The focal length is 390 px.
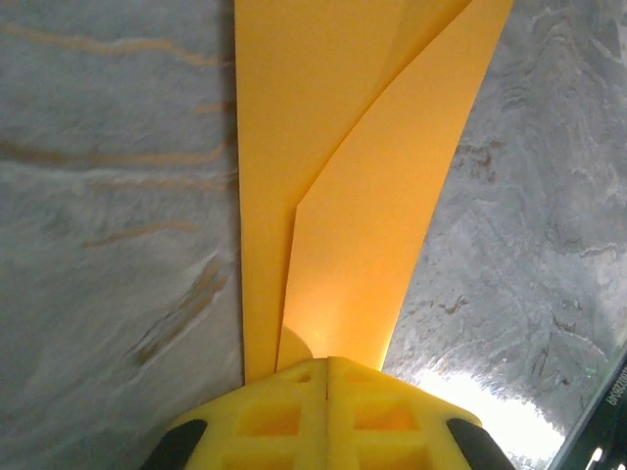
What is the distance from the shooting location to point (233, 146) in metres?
0.072

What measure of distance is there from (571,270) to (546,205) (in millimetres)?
52

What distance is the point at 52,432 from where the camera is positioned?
0.061 m

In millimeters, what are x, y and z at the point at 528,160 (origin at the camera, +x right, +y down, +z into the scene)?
(79, -28, 143)

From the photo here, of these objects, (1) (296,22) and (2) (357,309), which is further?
(2) (357,309)

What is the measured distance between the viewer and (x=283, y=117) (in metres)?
0.075

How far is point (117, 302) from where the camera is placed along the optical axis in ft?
0.209

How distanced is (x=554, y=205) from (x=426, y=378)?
0.097 metres

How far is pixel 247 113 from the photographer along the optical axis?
0.232 ft

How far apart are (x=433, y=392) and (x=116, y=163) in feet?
0.383

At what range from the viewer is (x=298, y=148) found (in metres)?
0.078

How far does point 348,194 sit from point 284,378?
4.2 cm

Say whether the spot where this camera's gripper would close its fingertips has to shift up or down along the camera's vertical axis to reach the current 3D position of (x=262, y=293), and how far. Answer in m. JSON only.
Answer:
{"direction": "up", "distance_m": 0.023}

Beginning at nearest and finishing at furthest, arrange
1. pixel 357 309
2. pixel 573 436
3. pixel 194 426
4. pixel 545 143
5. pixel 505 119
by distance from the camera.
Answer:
pixel 194 426 < pixel 357 309 < pixel 505 119 < pixel 545 143 < pixel 573 436

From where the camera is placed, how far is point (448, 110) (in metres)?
0.106

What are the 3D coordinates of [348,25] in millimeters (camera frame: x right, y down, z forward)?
(6, -44, 80)

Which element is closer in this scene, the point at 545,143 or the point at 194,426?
the point at 194,426

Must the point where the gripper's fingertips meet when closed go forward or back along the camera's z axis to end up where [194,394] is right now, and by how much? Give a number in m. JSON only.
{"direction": "back", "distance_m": 0.018}

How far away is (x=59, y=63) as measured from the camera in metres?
0.054

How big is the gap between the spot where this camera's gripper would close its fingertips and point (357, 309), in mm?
19

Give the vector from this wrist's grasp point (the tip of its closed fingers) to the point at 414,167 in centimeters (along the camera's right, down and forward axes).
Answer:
(2.4, -5.3, 0.8)

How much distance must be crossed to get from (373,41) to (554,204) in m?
0.123

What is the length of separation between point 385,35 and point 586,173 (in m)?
0.147

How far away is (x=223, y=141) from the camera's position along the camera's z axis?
0.232 ft

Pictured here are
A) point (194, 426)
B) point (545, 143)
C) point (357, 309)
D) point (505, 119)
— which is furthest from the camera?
point (545, 143)

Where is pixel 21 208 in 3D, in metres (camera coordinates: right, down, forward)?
(-0.042, -0.004, 0.054)

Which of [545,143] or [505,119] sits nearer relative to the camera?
[505,119]
